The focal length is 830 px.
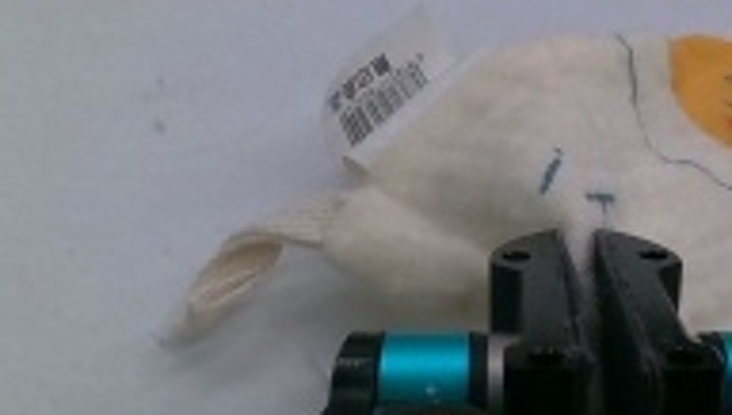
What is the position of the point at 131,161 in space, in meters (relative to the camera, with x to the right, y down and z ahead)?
(-0.041, -0.008, 0.160)

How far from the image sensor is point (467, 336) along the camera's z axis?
0.084 metres

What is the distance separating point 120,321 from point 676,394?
93 mm

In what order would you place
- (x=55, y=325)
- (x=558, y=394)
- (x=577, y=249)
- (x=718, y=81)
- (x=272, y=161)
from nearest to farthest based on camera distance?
(x=558, y=394) → (x=577, y=249) → (x=55, y=325) → (x=272, y=161) → (x=718, y=81)

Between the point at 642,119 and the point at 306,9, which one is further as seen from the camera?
the point at 306,9

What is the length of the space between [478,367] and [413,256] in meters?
0.042

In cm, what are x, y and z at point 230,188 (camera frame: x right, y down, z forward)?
(-2.4, -0.3, 15.6)

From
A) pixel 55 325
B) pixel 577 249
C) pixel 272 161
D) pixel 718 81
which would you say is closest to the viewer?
pixel 577 249

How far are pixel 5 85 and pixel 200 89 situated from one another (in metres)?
0.035

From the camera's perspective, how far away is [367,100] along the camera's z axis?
147 mm

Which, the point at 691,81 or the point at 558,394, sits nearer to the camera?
the point at 558,394

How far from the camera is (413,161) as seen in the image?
0.135m

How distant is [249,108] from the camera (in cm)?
17.0

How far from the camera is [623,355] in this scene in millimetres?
81

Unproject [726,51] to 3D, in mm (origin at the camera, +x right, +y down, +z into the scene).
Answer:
(86, -38, 189)

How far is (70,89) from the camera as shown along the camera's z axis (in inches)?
6.74

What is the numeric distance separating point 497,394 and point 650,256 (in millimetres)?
30

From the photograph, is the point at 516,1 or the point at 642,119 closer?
the point at 642,119

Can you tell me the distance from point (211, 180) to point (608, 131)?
0.257 ft

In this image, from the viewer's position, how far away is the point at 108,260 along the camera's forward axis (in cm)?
14.5

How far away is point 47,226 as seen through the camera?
0.489 ft

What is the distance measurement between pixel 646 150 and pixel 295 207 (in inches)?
2.88

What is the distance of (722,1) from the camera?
204 mm
